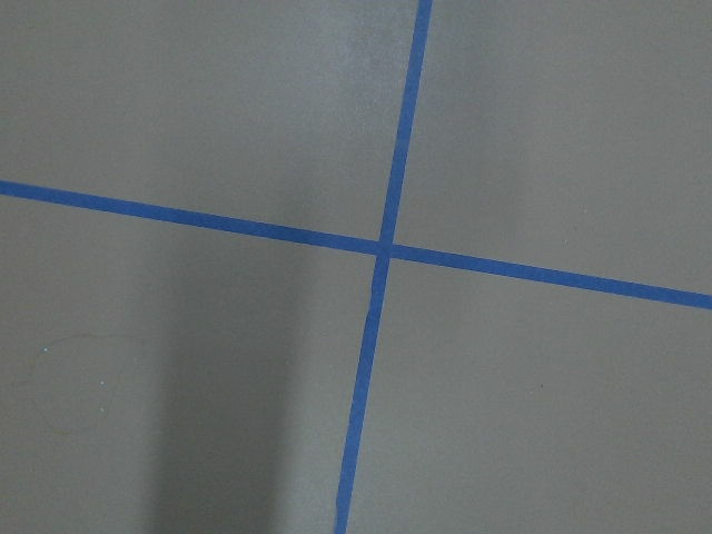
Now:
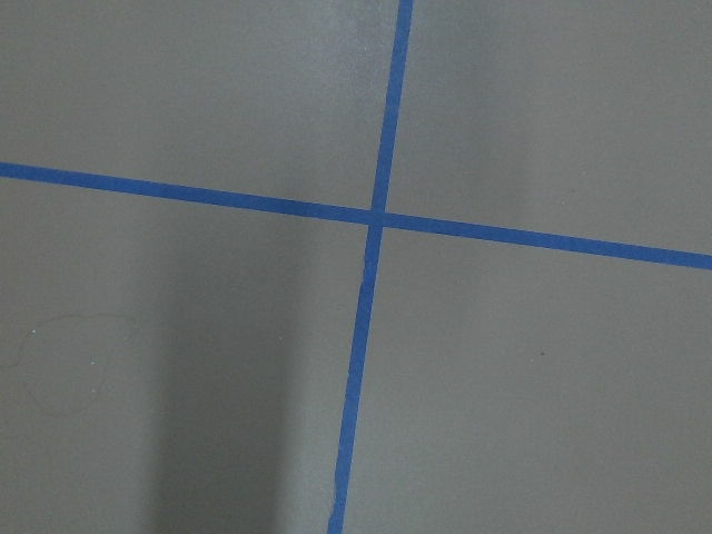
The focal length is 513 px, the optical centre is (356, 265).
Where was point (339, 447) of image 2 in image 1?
[341, 472]
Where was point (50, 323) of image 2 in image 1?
[61, 342]
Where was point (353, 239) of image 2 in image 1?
[360, 269]
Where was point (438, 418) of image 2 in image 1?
[439, 447]
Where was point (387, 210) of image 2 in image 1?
[395, 242]
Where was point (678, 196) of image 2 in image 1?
[677, 236]
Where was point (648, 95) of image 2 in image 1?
[650, 137]
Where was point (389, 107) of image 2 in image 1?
[400, 141]
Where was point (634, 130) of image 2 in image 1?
[636, 171]
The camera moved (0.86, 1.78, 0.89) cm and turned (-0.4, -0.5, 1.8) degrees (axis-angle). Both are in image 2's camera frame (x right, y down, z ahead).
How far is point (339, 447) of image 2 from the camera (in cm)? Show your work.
In image 1: (341, 472)
Lens distortion: small
Corrected for the turn = (341, 472) rotated by (0.4, 0.5, -1.8) degrees = (352, 468)
Shift in y = 468 - 447 = 21 px
Pixels from centre = 468 - 265 = 203 px
Depth = (focal length * move down - pixels from centre * move ahead) / shift = (513 * 1.78 - 203 * 0.89) / 21 = (913.14 - 180.67) / 21 = 732.47 / 21 = 34.9 cm
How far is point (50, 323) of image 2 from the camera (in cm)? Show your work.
In image 1: (61, 342)
Lens distortion: small
Corrected for the turn = (61, 342) rotated by (0.4, 0.5, -1.8) degrees = (70, 347)
Shift in y = 347 - 323 = 24 px
Pixels from centre = 347 - 265 = 82 px
Depth = (focal length * move down - pixels from centre * move ahead) / shift = (513 * 1.78 - 82 * 0.89) / 24 = (913.14 - 72.98) / 24 = 840.16 / 24 = 35.0 cm
